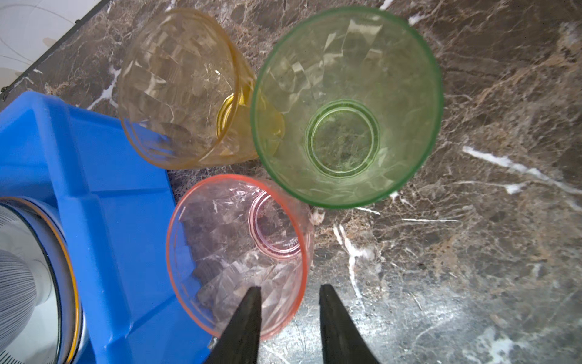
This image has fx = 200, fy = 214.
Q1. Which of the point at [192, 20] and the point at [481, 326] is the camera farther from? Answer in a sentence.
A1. The point at [481, 326] is the more distant one.

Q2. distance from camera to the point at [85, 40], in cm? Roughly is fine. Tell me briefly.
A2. 26 centimeters from the camera.

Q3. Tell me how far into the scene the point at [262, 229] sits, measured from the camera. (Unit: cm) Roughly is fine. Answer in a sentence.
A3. The camera is 20 centimeters from the point at [262, 229].

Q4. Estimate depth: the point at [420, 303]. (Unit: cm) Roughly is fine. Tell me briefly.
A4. Estimated at 17 centimeters.

